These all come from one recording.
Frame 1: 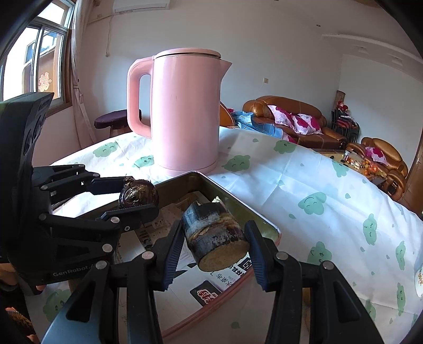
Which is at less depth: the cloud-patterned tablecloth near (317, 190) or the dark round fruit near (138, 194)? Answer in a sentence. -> Between the cloud-patterned tablecloth near (317, 190) and the dark round fruit near (138, 194), the one more in the foreground is the dark round fruit.
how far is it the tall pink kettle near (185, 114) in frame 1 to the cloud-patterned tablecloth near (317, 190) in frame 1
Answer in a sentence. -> Between the tall pink kettle near (185, 114) in frame 1 and the cloud-patterned tablecloth near (317, 190) in frame 1, the distance is 10.8in.
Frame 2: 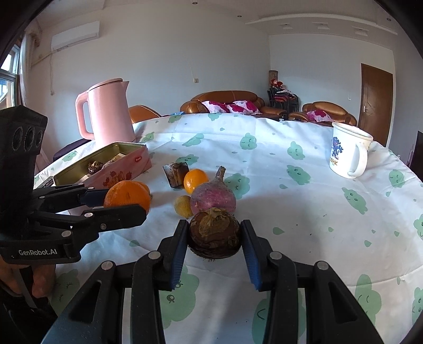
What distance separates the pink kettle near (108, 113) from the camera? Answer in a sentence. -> The camera is separated from the pink kettle near (108, 113) by 14.4in.
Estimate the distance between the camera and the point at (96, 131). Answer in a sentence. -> As far as I can tell, the point at (96, 131) is 15.2in from the camera.
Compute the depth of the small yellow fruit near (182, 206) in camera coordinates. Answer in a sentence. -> The small yellow fruit near (182, 206) is at a depth of 7.2in.
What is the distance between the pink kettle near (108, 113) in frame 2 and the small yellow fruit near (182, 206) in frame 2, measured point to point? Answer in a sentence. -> The distance separating the pink kettle near (108, 113) in frame 2 and the small yellow fruit near (182, 206) in frame 2 is roughly 15.5in.
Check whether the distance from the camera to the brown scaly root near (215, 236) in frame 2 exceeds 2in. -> Yes
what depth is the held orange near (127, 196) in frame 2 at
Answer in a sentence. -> The camera is separated from the held orange near (127, 196) in frame 2 by 4.9in.
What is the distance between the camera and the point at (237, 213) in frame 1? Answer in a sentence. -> The estimated depth of the point at (237, 213) in frame 1 from the camera is 7.5in.
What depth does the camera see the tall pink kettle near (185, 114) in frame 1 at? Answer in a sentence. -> The depth of the tall pink kettle near (185, 114) in frame 1 is 9.4in.
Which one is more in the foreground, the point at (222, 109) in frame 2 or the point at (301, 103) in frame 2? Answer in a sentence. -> Comparing the point at (222, 109) in frame 2 and the point at (301, 103) in frame 2, the smaller distance from the camera belongs to the point at (222, 109) in frame 2.
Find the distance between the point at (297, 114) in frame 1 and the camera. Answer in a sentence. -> The point at (297, 114) in frame 1 lies at roughly 96.2in from the camera.
